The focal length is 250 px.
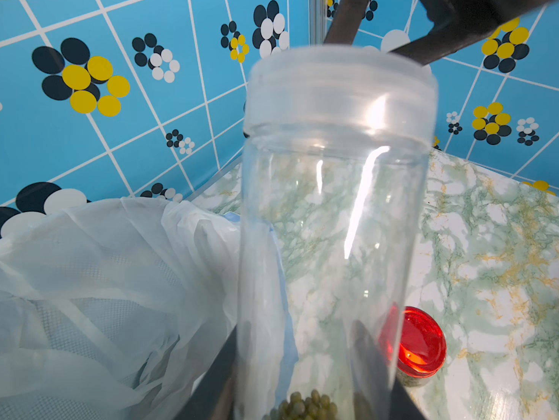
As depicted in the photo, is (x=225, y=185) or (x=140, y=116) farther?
(x=225, y=185)

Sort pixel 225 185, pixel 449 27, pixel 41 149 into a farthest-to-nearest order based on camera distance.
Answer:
pixel 225 185
pixel 41 149
pixel 449 27

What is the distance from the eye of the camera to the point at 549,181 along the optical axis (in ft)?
1.833

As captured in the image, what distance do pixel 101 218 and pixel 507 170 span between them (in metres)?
0.831

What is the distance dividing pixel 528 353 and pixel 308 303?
515 millimetres

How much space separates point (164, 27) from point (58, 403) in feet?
1.625

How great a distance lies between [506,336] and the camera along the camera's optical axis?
1.263 feet

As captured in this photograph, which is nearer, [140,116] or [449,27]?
[449,27]

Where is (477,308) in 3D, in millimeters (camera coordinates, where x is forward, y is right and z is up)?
(412, 328, -152)

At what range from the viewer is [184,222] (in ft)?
0.742

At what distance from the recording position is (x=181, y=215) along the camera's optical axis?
8.93 inches

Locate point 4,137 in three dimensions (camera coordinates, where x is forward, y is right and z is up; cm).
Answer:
(36.0, -36.9, 9.2)

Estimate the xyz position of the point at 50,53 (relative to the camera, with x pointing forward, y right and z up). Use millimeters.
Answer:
(350, -310, 200)

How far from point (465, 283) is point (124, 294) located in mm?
525

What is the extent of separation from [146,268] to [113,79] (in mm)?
309

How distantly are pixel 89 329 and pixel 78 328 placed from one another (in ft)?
0.047

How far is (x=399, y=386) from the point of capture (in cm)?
6.7

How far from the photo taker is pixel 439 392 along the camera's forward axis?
1.169 ft

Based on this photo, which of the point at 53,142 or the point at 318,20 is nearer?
the point at 53,142

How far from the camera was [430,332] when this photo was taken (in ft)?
0.917

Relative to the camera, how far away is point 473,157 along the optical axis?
0.638m

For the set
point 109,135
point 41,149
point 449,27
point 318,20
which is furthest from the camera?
point 318,20

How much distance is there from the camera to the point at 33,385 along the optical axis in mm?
252
